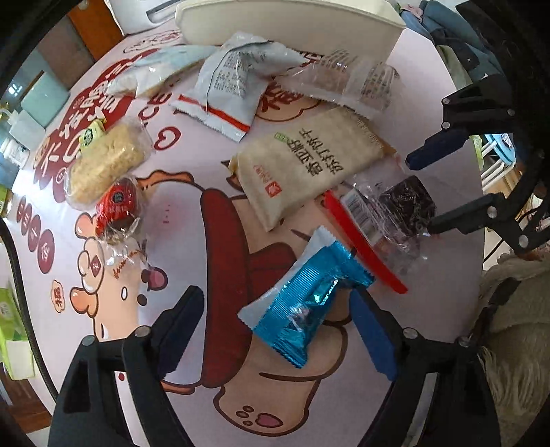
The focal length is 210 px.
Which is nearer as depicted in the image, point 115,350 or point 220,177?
point 115,350

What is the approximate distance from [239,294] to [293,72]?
0.190 m

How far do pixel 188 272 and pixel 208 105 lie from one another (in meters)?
0.141

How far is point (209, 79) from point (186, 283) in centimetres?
16.7

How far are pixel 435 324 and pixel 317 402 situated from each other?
11.2 centimetres

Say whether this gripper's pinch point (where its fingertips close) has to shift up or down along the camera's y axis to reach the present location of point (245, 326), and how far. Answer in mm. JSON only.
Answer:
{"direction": "down", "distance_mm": 26}

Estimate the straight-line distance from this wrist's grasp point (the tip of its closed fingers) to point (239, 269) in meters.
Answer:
0.026

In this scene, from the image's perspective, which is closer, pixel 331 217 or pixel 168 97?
pixel 331 217

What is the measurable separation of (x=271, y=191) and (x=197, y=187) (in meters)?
0.060

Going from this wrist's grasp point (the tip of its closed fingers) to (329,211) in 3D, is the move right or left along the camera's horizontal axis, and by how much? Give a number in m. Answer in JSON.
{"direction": "right", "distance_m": 0.040}

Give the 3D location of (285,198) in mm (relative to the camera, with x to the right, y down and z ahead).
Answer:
(8, -22, 138)

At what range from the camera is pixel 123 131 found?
14.4cm

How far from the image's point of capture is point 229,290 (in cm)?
13.5

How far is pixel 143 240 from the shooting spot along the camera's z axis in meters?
0.144

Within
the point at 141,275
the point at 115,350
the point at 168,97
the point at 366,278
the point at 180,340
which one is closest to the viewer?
the point at 115,350

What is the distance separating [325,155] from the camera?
144mm

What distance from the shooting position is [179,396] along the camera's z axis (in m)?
0.113

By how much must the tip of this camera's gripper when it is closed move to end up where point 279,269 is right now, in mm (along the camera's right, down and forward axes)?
(4, -11, 7)

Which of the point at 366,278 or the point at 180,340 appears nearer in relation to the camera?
the point at 180,340

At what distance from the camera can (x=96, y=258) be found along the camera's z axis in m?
0.141

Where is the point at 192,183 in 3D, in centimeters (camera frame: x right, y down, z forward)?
(-6.4, -3.9, 15.4)

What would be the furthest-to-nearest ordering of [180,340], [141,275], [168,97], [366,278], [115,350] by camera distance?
1. [168,97]
2. [141,275]
3. [366,278]
4. [180,340]
5. [115,350]

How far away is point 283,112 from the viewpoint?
171 millimetres

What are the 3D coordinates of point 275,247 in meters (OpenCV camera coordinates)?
(0.001, 0.010, 0.141)

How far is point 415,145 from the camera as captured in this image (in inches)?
6.41

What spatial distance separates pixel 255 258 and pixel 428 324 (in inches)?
5.79

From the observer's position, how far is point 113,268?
0.121m
